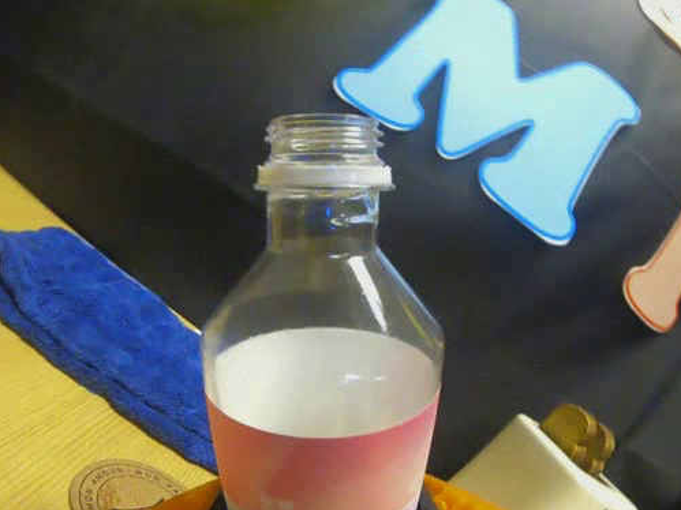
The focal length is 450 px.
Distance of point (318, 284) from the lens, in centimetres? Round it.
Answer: ~9 centimetres
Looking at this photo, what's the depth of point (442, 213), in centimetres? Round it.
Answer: ~51 centimetres
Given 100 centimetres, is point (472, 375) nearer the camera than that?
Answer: yes
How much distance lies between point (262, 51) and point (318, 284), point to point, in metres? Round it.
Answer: ~0.53 metres
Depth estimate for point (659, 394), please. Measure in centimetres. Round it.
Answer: ~51 centimetres
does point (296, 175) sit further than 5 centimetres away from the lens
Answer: yes
